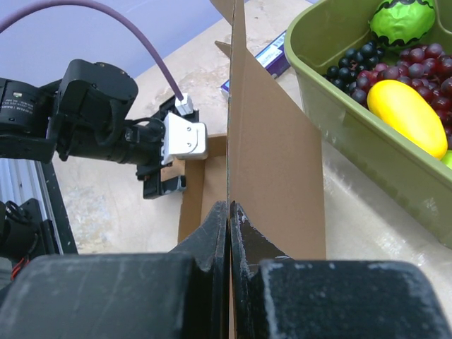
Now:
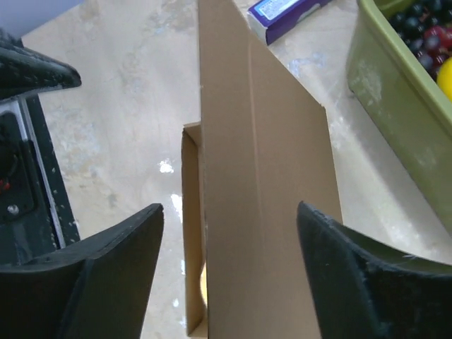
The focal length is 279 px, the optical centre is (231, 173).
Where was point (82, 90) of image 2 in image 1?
[93, 168]
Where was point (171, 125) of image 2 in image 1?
hidden
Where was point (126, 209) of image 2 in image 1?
hidden
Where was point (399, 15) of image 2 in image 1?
[332, 67]
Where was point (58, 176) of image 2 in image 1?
[73, 247]
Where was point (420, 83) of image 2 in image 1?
[343, 101]
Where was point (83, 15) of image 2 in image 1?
hidden
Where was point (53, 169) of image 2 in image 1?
[68, 243]
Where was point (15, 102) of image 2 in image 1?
[39, 190]
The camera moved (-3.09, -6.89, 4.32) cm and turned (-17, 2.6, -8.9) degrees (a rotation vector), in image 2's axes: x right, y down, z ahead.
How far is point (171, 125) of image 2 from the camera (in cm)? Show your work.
Same point in image 1: hidden, so can't triangulate
Depth ≈ 44.3 cm
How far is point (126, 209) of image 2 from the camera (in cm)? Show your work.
Same point in image 1: hidden, so can't triangulate
Depth ≈ 42.6 cm
